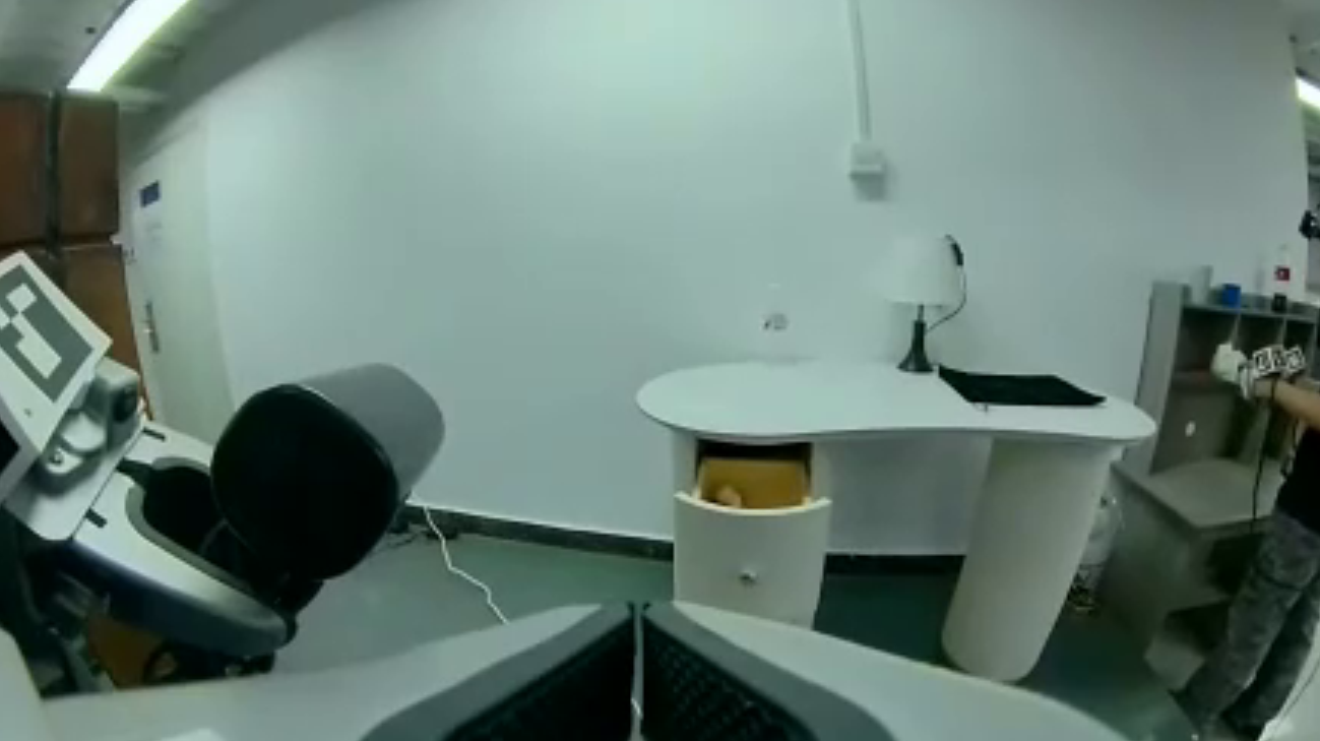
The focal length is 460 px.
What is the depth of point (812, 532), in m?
0.695
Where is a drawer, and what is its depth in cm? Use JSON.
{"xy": [742, 559], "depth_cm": 69.4}
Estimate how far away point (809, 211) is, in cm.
123.0
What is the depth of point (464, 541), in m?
1.762
